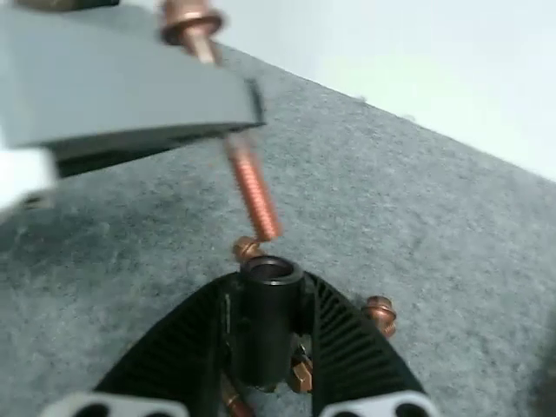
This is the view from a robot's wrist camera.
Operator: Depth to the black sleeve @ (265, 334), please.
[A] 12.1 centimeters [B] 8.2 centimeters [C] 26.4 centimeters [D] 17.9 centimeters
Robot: [A] 12.1 centimeters
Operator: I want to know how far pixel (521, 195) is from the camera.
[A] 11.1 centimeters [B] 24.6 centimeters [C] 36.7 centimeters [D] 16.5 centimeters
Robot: [C] 36.7 centimeters
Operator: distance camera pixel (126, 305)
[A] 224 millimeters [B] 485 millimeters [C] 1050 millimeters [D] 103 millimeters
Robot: [A] 224 millimeters
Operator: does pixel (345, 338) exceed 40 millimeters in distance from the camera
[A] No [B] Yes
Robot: [B] Yes
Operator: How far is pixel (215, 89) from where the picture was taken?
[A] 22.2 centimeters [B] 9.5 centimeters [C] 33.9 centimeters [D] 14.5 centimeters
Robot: [B] 9.5 centimeters
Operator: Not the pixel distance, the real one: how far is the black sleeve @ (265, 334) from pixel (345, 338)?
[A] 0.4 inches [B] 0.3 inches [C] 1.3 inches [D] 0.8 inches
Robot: [C] 1.3 inches
